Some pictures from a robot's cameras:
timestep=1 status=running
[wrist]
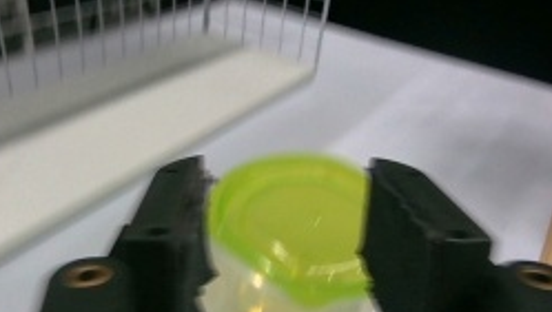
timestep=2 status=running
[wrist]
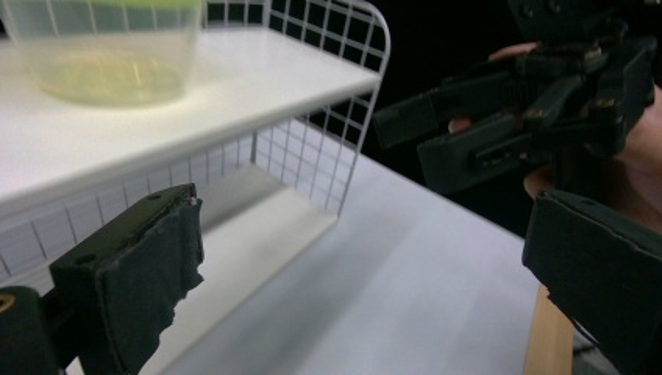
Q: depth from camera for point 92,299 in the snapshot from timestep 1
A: Approx. 64 mm.
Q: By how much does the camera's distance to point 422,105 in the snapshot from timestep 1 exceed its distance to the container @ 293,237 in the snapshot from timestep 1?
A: Approx. 290 mm.
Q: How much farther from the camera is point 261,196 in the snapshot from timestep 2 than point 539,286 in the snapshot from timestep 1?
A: 362 mm.
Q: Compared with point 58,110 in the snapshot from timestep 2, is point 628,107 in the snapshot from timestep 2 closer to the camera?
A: Yes.
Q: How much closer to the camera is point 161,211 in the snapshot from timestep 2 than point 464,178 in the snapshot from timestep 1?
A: 326 mm.
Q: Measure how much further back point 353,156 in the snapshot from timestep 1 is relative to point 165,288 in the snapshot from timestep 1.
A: Approx. 333 mm.
